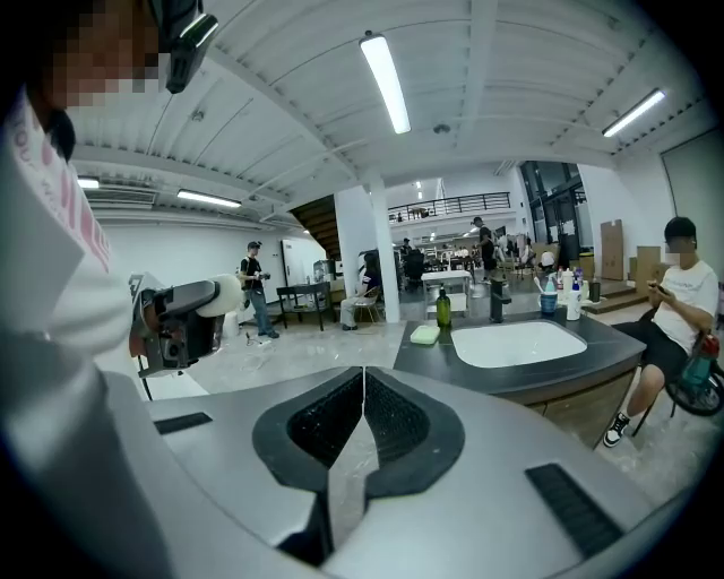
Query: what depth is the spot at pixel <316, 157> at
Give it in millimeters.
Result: 2084
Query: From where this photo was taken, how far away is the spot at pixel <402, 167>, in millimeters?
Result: 2609
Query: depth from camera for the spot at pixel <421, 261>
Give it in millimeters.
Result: 4396
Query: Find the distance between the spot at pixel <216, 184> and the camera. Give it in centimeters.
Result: 208.5
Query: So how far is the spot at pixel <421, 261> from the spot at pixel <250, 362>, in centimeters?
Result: 427.0
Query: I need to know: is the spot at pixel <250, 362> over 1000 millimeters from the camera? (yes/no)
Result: Yes
